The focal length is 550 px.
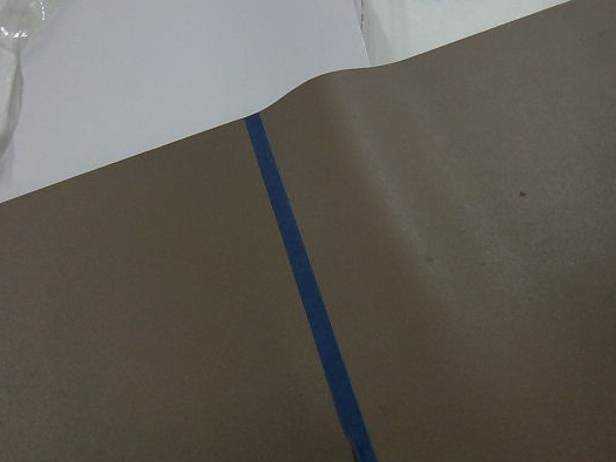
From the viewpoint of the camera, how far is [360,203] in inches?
11.61

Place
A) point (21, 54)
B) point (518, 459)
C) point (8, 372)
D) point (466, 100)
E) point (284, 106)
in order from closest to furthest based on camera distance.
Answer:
point (518, 459) → point (8, 372) → point (466, 100) → point (284, 106) → point (21, 54)

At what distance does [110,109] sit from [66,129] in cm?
4.4

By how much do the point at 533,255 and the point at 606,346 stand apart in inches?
2.05

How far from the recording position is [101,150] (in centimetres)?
49.3

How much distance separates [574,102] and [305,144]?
155 mm

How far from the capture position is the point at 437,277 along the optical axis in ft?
0.875

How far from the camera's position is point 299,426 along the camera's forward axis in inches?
9.74

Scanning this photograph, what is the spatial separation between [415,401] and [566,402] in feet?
0.208

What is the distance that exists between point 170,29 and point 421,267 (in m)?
0.403

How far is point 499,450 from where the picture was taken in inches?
8.89

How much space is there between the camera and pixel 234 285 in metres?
0.288

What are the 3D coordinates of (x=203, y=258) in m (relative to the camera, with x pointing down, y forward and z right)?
(0.015, 0.299, -0.056)

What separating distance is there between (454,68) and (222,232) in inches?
6.74

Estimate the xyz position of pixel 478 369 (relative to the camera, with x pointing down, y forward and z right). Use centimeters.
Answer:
(6.2, 24.3, 7.6)

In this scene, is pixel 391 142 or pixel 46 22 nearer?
pixel 391 142

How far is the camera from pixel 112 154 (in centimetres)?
48.9

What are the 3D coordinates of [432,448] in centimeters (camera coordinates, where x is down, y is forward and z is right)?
(9.2, 23.1, 5.3)

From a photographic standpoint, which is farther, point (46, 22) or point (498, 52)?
point (46, 22)

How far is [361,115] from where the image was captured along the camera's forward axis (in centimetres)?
32.3

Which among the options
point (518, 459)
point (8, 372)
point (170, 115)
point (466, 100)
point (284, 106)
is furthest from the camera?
point (170, 115)

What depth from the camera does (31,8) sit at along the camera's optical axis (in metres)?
0.606
